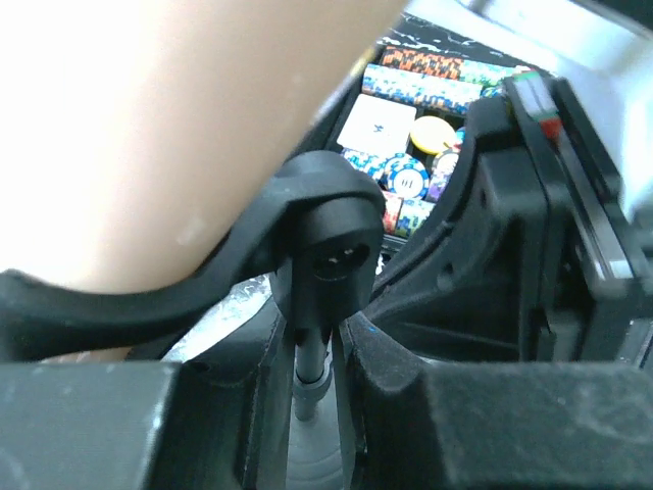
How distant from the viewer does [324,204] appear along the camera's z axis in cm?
7.5

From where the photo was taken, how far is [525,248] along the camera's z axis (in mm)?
107

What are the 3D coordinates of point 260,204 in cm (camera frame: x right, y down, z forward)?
(-1.0, -0.8, 7.1)

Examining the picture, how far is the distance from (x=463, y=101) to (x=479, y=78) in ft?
0.150

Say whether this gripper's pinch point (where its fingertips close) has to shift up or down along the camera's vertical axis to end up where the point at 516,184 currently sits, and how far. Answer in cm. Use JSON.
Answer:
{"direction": "up", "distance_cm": 3.4}

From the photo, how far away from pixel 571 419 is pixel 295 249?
0.053 meters

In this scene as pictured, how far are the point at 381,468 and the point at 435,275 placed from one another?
0.096 m

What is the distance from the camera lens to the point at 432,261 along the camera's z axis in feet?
0.482

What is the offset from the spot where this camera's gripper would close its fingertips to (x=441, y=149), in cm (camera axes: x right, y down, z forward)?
(13.4, -12.5, 28.2)

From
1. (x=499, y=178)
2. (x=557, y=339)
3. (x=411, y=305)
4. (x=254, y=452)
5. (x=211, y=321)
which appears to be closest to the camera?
(x=254, y=452)

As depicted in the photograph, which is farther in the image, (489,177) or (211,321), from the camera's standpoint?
(211,321)

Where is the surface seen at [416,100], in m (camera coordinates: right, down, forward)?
(0.114, -0.172, 0.464)

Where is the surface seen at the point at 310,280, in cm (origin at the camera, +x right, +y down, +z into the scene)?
(-0.2, 0.7, 8.4)

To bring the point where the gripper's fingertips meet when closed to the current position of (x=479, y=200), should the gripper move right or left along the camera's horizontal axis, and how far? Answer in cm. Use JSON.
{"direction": "right", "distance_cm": 4.8}

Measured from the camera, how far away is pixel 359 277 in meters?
0.086

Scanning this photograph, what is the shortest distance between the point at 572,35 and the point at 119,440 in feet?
0.319

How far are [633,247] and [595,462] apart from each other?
0.252 ft

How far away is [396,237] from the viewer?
0.367 meters

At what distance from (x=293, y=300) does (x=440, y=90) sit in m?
0.438

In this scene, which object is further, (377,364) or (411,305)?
(411,305)

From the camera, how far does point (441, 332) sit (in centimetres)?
16.7

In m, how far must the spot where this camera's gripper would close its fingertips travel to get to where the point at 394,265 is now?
0.042

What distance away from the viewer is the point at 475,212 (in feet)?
0.387

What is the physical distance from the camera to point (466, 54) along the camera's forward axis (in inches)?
22.13

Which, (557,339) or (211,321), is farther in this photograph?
(211,321)

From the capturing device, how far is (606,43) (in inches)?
2.98

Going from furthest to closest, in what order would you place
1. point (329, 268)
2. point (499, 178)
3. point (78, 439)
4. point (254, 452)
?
point (499, 178) > point (329, 268) > point (254, 452) > point (78, 439)
